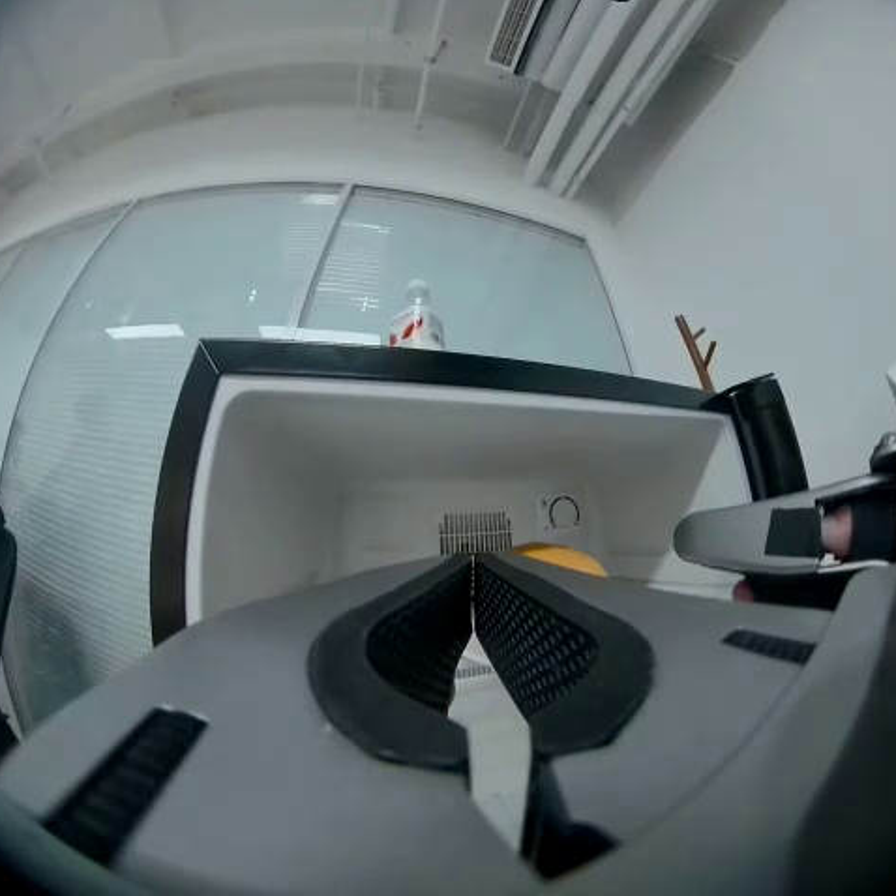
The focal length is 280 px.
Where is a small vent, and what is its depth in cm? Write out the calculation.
Position in the image: (462, 531)
Edges: (438, 533), (510, 530)
Size in pixels = √((510 − 438)² + (533 − 530)²) = 72 px
Actual size ≈ 8.3 cm
Depth = focal length × actual size ÷ size in pixels = 280 × 8.3 ÷ 72 = 32.3 cm
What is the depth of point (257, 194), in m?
0.768
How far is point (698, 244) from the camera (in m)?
0.861
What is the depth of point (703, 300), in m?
0.872
